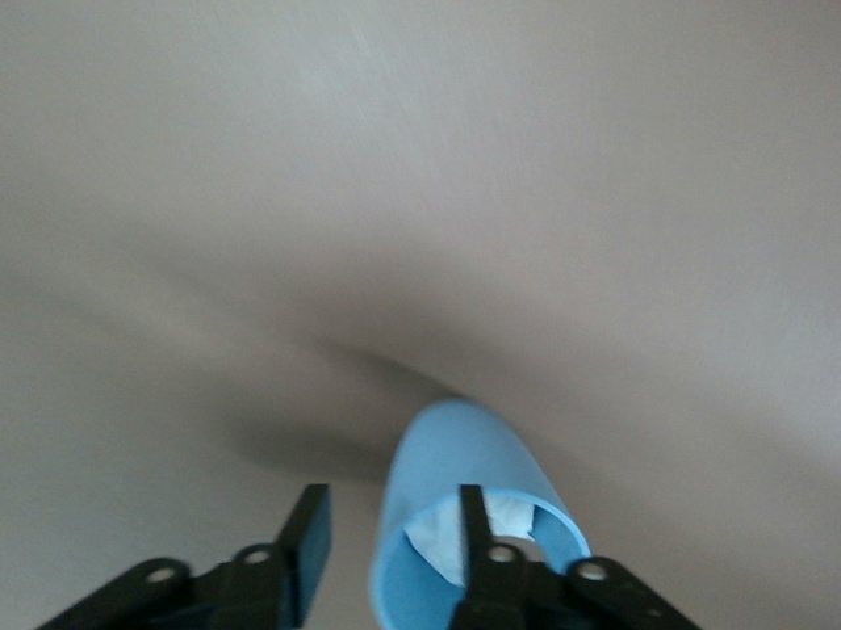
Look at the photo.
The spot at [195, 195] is 0.00 m above the work surface.
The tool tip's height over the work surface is 0.11 m.
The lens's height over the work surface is 0.25 m.
